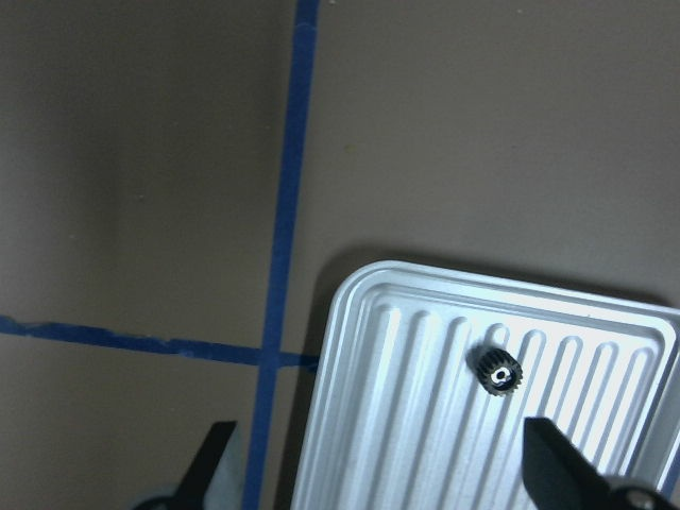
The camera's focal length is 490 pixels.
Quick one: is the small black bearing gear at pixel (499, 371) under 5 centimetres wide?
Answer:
Yes
